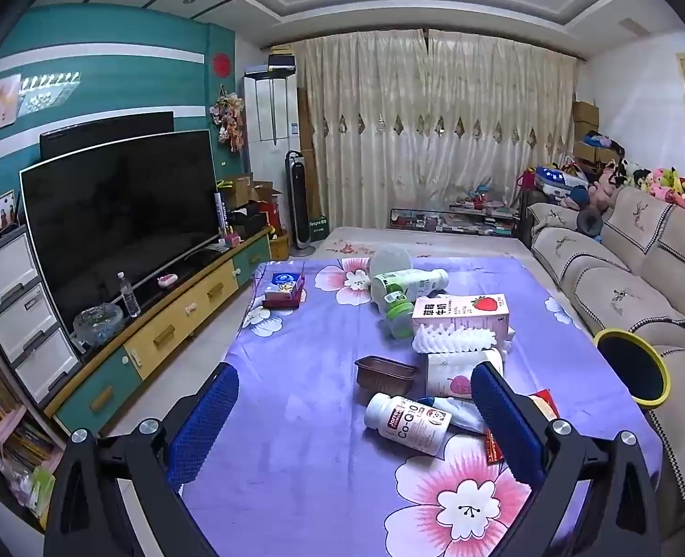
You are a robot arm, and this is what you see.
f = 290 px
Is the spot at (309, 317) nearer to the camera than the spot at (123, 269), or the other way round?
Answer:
The spot at (309, 317) is nearer the lens.
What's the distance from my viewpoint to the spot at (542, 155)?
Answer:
About 2193 millimeters from the camera.
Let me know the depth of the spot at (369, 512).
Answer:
Depth: 191 millimeters.
